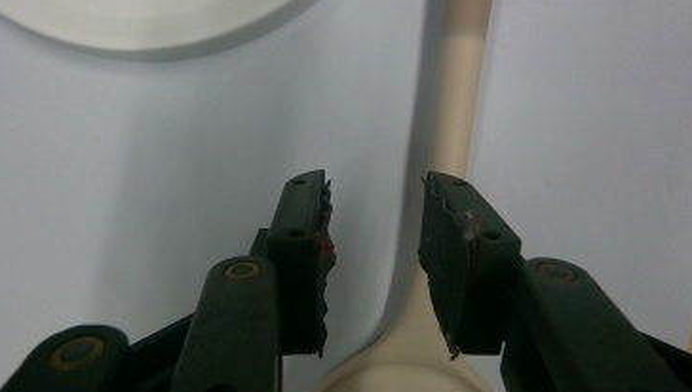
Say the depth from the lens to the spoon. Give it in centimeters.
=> 15.7
